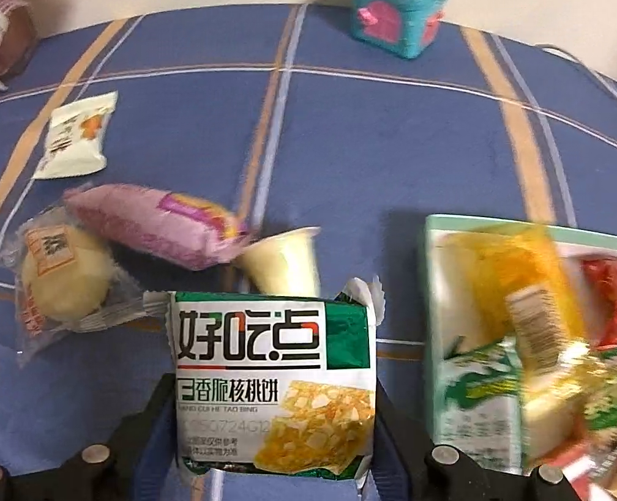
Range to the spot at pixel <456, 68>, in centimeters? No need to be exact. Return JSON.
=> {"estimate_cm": 32}
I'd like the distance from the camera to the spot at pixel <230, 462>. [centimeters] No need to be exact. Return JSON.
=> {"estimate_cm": 9}
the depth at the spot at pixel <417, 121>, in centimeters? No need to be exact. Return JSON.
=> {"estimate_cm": 27}
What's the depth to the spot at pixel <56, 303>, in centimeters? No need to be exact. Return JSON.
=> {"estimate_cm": 16}
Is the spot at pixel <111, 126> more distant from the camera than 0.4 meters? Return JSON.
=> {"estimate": false}
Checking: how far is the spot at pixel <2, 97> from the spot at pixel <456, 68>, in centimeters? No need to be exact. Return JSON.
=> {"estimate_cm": 50}
